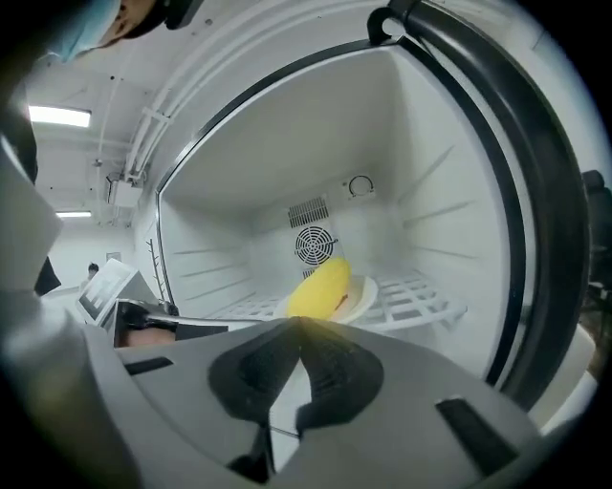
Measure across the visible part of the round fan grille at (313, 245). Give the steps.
Real span ≈ 7.8 cm
Edges: (301, 259), (326, 231)
Span in pixels = √((326 - 301)² + (259 - 231)²) = 38 px
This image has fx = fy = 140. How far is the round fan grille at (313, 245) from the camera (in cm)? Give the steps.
Distance = focal length · real span / span in pixels = 140 · 7.8 / 38 = 28.7 cm
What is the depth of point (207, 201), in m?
0.244
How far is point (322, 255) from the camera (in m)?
0.284
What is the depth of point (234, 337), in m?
0.064
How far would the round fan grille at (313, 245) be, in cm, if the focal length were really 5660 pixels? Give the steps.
Distance = focal length · real span / span in pixels = 5660 · 7.8 / 38 = 1161.8 cm
